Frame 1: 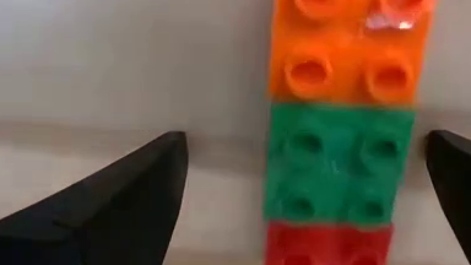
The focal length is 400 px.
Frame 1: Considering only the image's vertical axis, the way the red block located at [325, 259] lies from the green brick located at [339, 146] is down.
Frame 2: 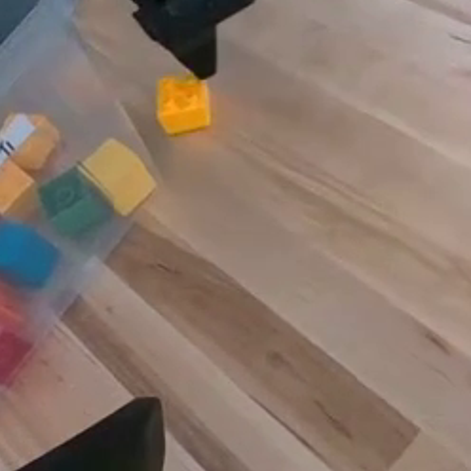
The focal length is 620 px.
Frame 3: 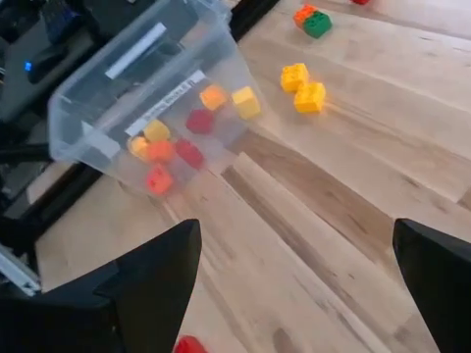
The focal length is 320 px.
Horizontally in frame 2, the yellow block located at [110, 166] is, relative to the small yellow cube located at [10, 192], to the right.
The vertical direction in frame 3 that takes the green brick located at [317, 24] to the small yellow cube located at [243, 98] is down.
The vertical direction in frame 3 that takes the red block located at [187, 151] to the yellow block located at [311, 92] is up.
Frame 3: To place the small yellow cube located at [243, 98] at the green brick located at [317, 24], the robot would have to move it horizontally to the right in the image.
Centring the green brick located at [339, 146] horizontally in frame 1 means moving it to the left.
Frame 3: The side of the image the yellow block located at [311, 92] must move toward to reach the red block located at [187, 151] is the left.
